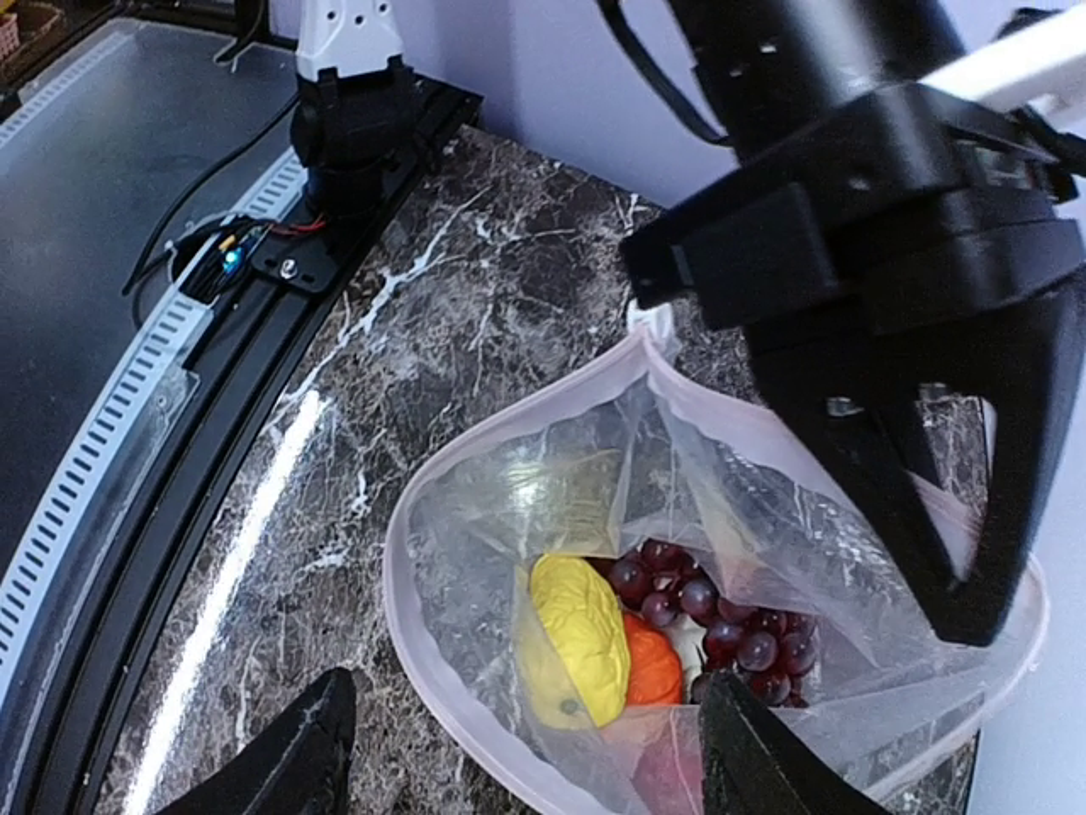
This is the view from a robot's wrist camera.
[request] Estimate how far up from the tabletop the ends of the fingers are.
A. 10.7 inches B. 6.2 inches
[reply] A.
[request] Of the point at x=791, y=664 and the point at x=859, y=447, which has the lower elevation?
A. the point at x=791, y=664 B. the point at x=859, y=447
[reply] A.
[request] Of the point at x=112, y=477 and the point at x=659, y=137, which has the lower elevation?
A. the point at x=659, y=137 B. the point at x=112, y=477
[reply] B.
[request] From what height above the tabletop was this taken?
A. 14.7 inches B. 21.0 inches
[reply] A.
